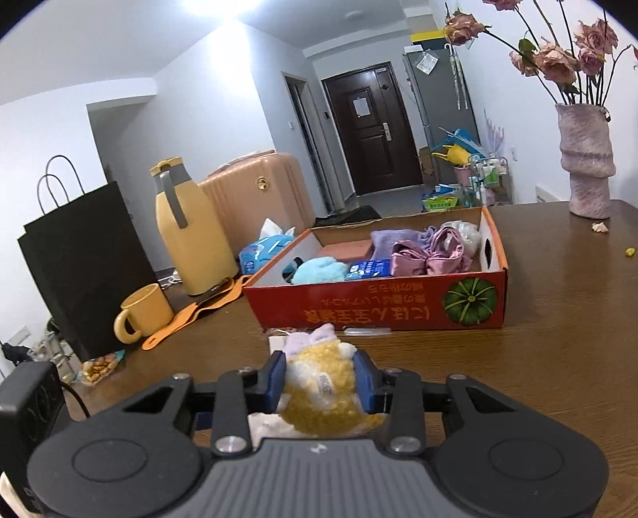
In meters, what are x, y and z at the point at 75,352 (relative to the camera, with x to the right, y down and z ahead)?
(-0.534, 0.140, 0.474)

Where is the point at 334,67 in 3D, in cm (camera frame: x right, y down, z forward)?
(22.2, -347.3, 370.9)

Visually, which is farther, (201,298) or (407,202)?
(407,202)

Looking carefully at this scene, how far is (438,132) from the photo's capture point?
8.116ft

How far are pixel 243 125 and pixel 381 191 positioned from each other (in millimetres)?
2686

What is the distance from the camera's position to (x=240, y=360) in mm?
365

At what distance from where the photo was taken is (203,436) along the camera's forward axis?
0.760ft

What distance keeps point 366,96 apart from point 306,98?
41.07 inches

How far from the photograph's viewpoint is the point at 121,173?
10.893 ft

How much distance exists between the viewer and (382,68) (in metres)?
3.535

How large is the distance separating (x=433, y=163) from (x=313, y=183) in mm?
1460

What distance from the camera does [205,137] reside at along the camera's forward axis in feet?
8.989

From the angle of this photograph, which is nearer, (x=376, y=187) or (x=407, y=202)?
(x=407, y=202)

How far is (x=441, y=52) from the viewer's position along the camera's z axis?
1.996 m

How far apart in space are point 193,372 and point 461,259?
1.270 feet

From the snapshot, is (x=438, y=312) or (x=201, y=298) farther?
(x=201, y=298)

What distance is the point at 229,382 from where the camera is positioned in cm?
8.8

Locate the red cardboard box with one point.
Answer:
(399, 311)
